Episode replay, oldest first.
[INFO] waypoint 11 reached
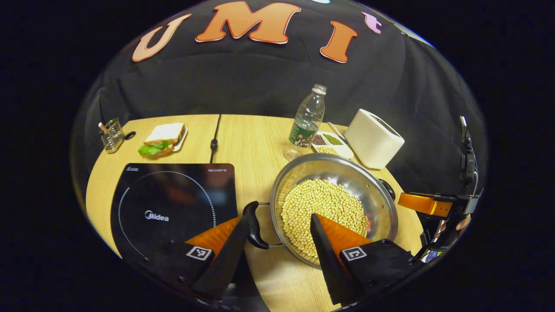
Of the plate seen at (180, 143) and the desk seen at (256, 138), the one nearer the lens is the plate.
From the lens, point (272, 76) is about 452 millimeters away.
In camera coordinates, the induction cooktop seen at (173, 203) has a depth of 170 millimeters.
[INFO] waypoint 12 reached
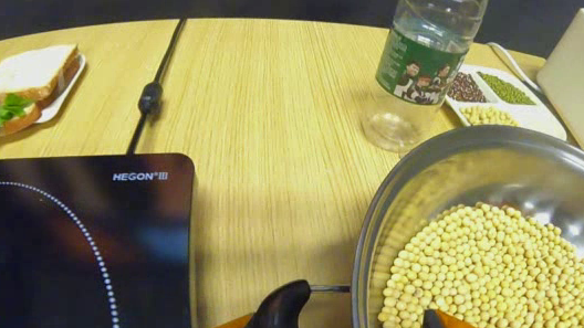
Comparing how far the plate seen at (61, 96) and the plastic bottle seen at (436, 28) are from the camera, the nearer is the plastic bottle.
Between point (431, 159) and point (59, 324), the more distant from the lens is point (431, 159).
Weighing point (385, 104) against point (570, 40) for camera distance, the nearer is point (385, 104).
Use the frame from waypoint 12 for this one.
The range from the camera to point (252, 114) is 314 millimeters.
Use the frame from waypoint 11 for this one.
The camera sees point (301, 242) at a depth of 188 millimeters.
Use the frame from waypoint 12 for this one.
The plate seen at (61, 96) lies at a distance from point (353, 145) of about 297 millimeters.
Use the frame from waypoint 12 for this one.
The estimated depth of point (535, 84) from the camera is 418 millimeters.
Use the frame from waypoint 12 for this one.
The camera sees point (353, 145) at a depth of 300 millimeters.
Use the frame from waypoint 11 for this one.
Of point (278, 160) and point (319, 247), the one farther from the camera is point (278, 160).
